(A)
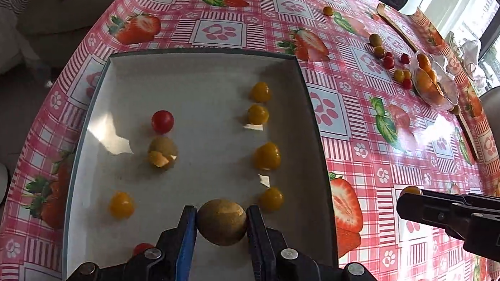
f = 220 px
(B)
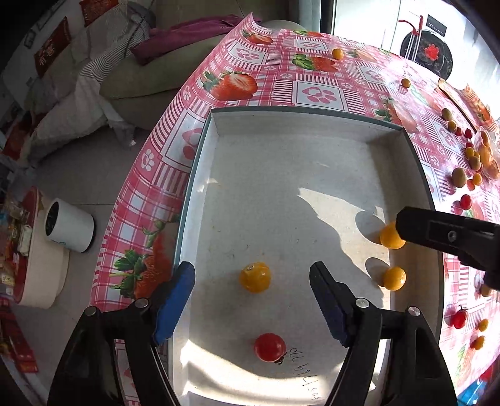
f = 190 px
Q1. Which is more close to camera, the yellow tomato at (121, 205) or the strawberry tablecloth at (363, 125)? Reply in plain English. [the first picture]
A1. The yellow tomato is the nearer one.

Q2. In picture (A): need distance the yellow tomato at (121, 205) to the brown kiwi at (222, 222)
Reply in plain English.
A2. Around 10 cm, point to point.

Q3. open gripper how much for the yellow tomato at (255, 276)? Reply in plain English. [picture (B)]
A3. About 2 cm across.

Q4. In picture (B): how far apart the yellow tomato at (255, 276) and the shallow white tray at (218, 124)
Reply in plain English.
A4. approx 15 cm

